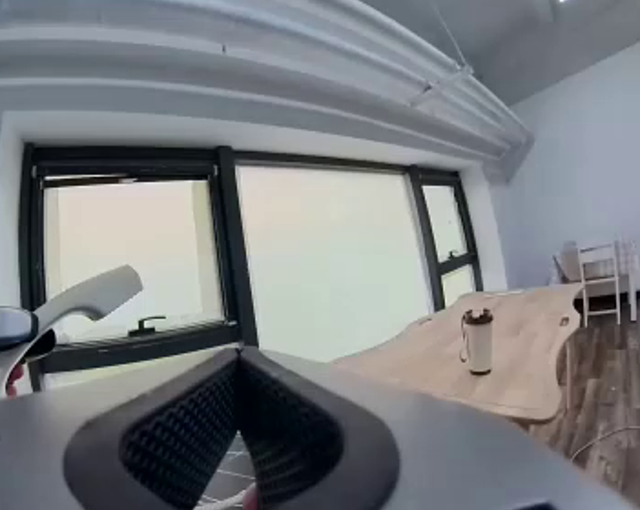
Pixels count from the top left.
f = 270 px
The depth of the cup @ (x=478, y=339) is 31.6 inches.
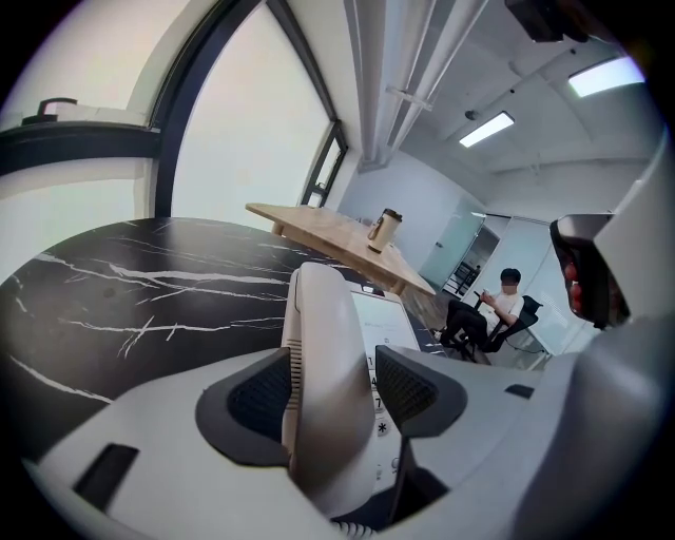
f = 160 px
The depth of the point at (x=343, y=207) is 124.0 inches.
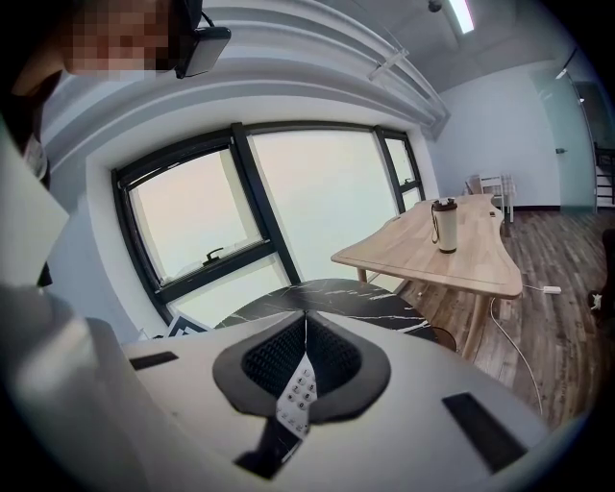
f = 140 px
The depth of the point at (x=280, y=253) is 37.9 inches.
